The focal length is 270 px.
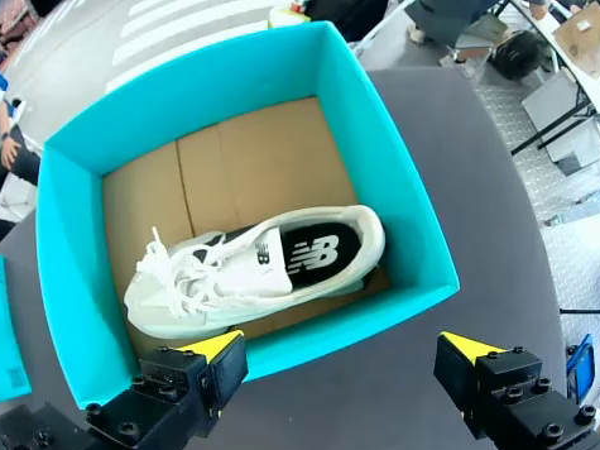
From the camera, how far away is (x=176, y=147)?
339 mm

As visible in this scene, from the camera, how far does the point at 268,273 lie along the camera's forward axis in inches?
7.99

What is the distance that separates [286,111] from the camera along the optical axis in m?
0.351

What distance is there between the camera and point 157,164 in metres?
0.333

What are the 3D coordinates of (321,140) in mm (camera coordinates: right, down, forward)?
(26, -112, 342)

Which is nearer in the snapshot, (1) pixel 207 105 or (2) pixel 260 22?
(1) pixel 207 105

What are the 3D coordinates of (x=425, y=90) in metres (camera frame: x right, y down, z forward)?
(0.206, -0.239, 0.382)

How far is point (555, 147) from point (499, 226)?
1.786 m

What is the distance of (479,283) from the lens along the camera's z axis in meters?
0.306

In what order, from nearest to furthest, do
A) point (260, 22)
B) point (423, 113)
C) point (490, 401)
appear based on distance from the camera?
1. point (490, 401)
2. point (423, 113)
3. point (260, 22)

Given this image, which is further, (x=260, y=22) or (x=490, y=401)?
(x=260, y=22)

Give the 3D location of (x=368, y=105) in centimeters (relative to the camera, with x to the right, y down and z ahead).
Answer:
(5.8, -10.9, 21.8)

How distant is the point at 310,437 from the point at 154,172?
0.410 m

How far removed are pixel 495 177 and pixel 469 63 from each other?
157.6 centimetres

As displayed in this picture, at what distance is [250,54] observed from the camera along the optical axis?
24.9cm

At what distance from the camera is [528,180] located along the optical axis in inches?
46.85

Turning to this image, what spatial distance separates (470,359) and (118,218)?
16.15 inches

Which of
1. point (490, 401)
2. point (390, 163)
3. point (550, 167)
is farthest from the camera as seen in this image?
point (550, 167)

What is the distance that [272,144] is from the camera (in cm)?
34.0

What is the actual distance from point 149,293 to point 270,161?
214 mm

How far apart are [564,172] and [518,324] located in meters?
1.936

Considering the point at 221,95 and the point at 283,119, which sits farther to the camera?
the point at 283,119

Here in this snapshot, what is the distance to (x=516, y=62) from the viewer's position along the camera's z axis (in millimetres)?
1223
